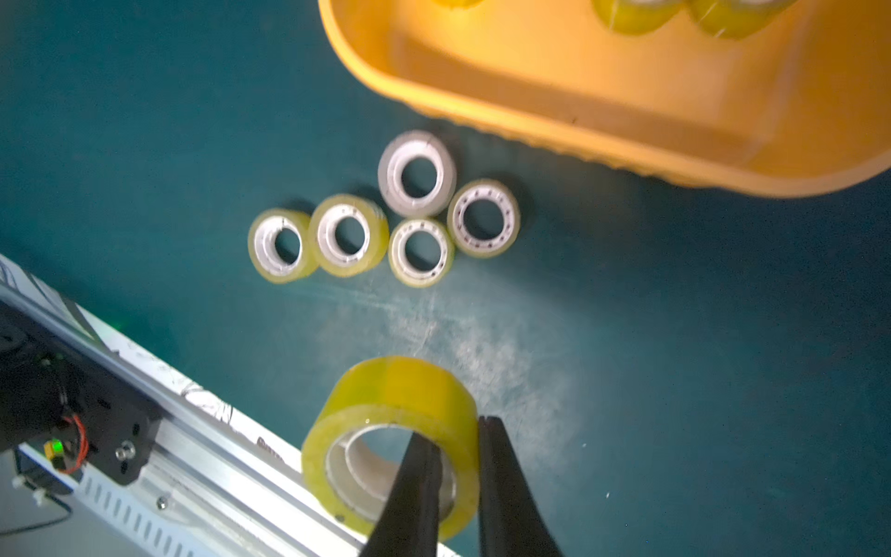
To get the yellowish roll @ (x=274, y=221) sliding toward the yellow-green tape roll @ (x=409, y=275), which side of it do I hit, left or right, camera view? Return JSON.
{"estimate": "left"}
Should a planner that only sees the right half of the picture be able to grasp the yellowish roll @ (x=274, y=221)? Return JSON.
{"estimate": "no"}
